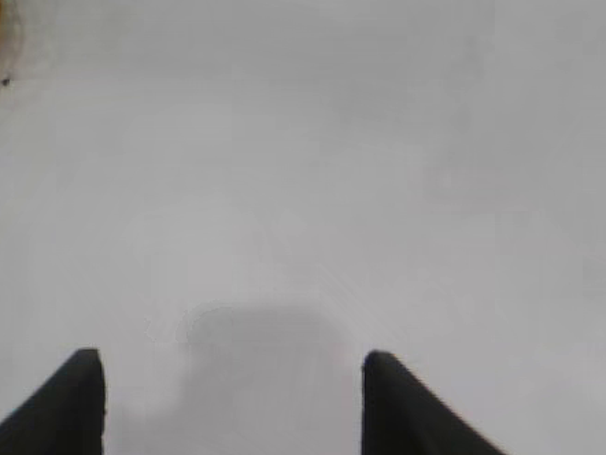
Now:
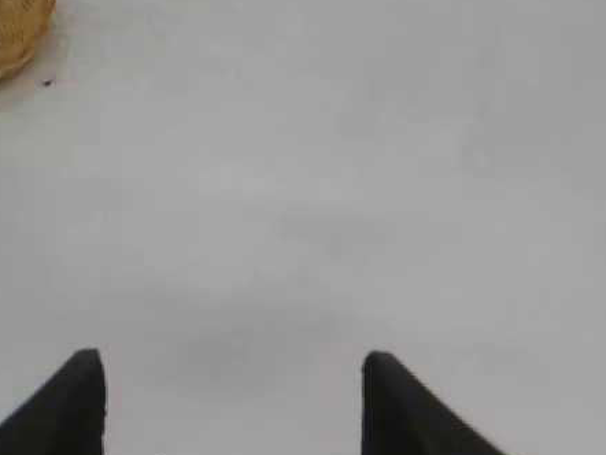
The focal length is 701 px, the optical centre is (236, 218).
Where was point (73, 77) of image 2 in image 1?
[30, 79]
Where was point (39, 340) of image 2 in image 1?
[25, 376]
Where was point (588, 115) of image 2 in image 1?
[551, 123]
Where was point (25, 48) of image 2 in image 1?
out of view
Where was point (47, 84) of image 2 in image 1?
[5, 82]
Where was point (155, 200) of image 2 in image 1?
[121, 229]
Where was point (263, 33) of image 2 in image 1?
[226, 18]
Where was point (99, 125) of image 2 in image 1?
[61, 140]
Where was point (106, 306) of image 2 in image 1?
[81, 342]
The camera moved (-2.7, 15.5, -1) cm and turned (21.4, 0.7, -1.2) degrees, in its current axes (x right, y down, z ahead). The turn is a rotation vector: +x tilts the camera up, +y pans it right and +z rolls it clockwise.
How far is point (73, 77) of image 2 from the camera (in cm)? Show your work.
In image 1: (30, 79)
Lens distortion: small
Corrected for the turn = (30, 79) rotated by (-21.4, -0.7, 1.2) degrees = (22, 339)
Shift in y = 339 - 77 = 262 px
Pixels from centre = 339 - 218 = 121 px
Depth = (focal length * move down - pixels from centre * move ahead) / shift = (701 * 15.5 - 121 * (-1)) / 262 = (10865.5 - (-121)) / 262 = 10986.5 / 262 = 41.9 cm
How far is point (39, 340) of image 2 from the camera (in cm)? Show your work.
In image 1: (25, 376)
Lens distortion: small
Corrected for the turn = (25, 376) rotated by (-21.4, -0.7, 1.2) degrees = (-30, 688)
Shift in y = 688 - 340 = 348 px
Pixels from centre = 688 - 218 = 470 px
Depth = (focal length * move down - pixels from centre * move ahead) / shift = (701 * 15.5 - 470 * (-1)) / 348 = (10865.5 - (-470)) / 348 = 11335.5 / 348 = 32.6 cm
